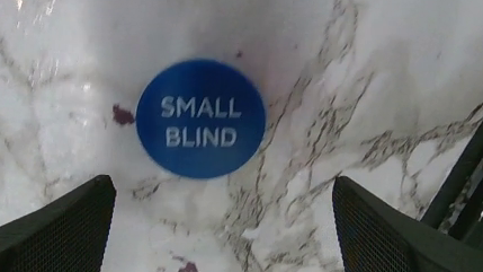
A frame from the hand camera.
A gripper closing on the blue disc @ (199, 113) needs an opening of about 4.9cm.
